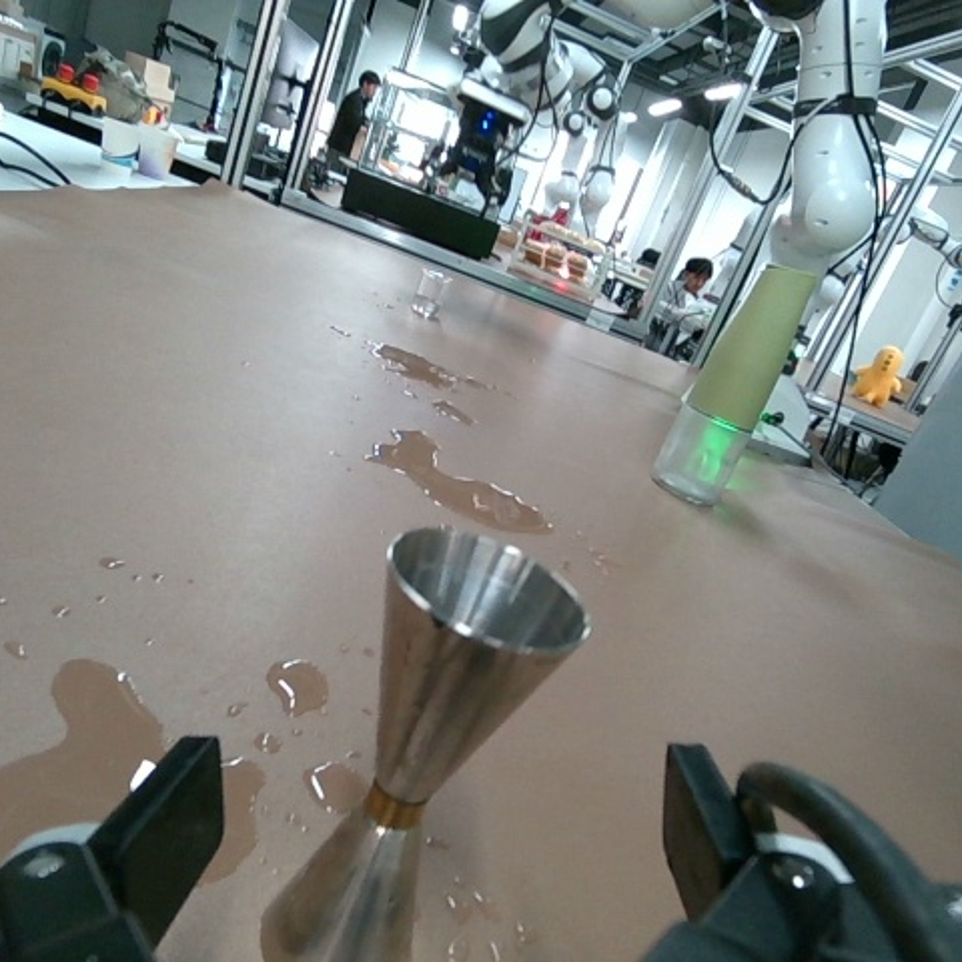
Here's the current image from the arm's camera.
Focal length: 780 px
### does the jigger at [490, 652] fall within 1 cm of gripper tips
No.

